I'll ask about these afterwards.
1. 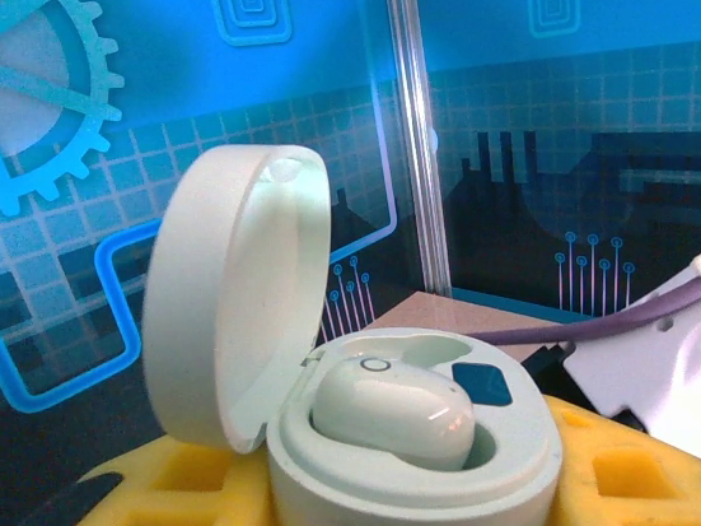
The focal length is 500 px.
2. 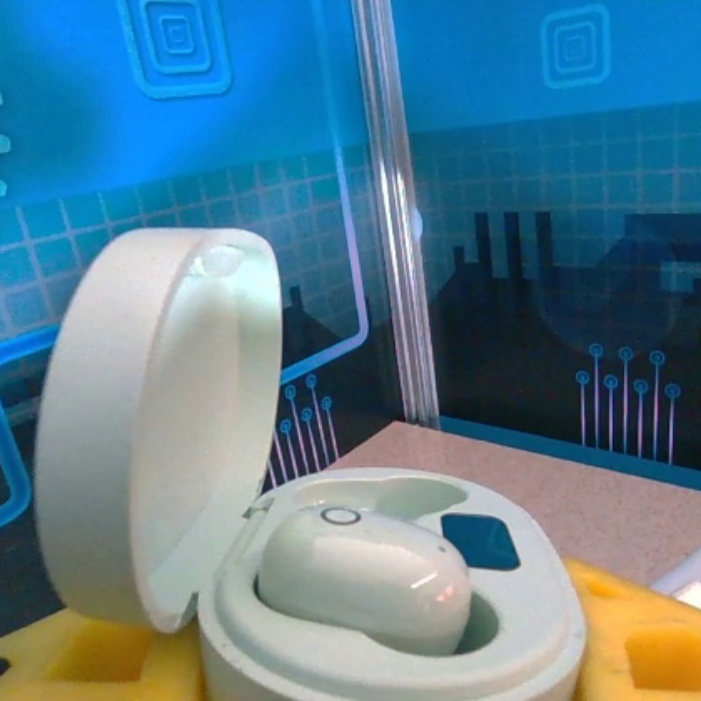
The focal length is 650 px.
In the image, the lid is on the left.
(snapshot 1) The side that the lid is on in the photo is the left.
